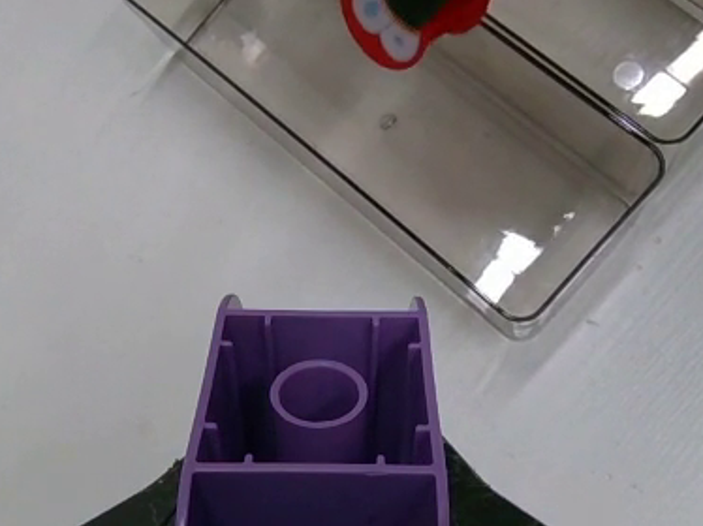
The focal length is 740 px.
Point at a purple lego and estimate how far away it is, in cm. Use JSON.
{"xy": [312, 508], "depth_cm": 9.3}
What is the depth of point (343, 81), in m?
0.341
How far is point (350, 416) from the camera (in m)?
0.101
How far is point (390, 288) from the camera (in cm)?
32.8
